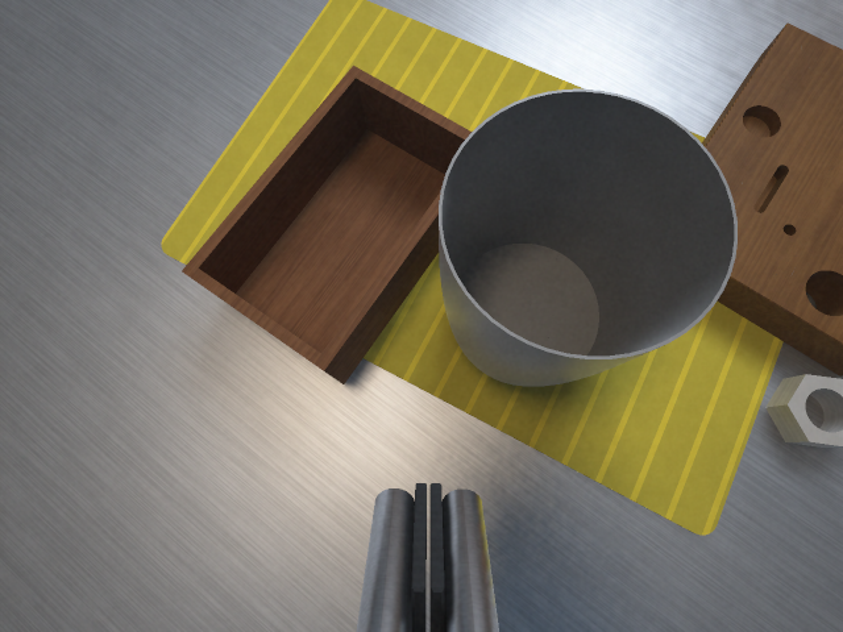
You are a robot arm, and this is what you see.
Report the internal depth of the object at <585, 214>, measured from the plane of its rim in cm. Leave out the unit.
11.4

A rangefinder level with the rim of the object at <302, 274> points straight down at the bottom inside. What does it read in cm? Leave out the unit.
4.2

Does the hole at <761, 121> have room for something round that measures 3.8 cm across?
No

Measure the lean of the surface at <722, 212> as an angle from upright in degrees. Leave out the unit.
0

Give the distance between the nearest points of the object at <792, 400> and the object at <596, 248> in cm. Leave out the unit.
8.8

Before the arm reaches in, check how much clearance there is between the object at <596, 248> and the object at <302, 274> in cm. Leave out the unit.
1.3

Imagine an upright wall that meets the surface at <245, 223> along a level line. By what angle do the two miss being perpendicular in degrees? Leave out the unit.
89

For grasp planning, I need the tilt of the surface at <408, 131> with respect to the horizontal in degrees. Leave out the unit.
90

